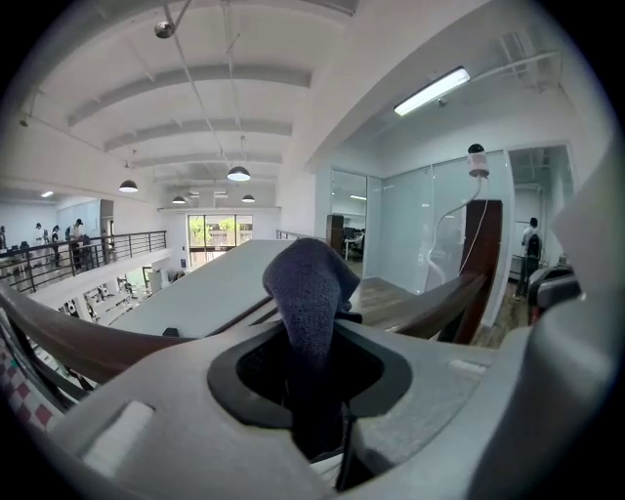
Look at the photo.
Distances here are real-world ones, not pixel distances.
(1) What's the straight distance from point [432, 286] over to point [305, 154]? No need to be exact.
Solution: 11 feet
(2) Next, the distance between point [371, 213] and point [204, 286]. No need to be exact.
Solution: 11 feet
(3) Tell me the distance between the camera and point [344, 113]. No need to be exact.
Solution: 3 feet
(4) Can you see whether point [305, 154] or point [265, 163] is farther from the camera?
Solution: point [265, 163]
(5) So how far is point [344, 113] from point [265, 163]? No need to be exact.
Solution: 14 feet
